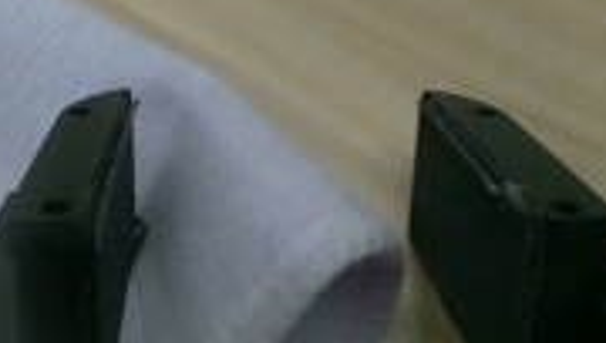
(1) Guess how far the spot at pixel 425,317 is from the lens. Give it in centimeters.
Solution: around 11.5 cm
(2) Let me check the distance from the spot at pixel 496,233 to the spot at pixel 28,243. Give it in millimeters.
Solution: around 46 mm
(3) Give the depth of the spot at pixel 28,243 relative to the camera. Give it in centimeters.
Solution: around 6.7 cm
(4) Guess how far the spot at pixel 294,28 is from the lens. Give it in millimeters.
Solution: around 129 mm
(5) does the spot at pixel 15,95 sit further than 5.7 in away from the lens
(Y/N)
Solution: N
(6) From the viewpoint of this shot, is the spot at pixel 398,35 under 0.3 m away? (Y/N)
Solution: Y
